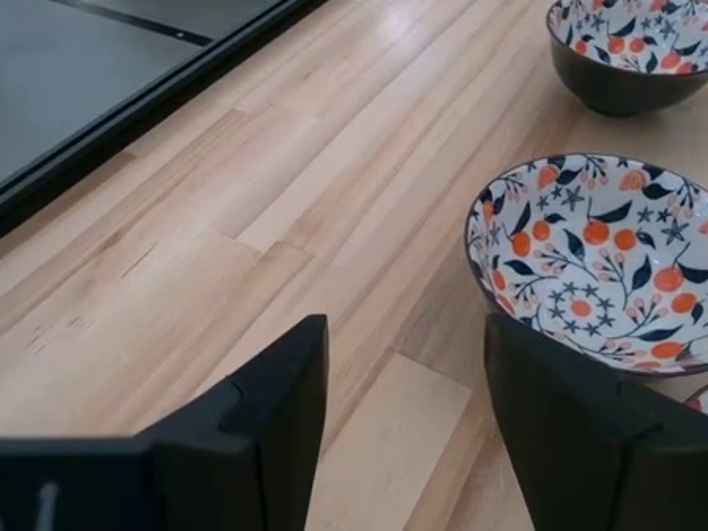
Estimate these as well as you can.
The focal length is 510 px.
Left or right of the gripper: the round floral ceramic bowl at (617, 257)?
Answer:
right
What planar move lines the claw up with the patterned bowl at (645, 41), no forward motion? Give it in m. Just the number. Positive means right and up.
Answer:
[0.198, 0.074]
how far away is the patterned bowl at (645, 41) from the camera in this shot
Give it in m. Just the number.
Answer:
0.376
In the direction the fingers point, how far is the round floral ceramic bowl at (617, 257) ahead of the jaws? Give it in m. Just the number.
Answer:
0.146
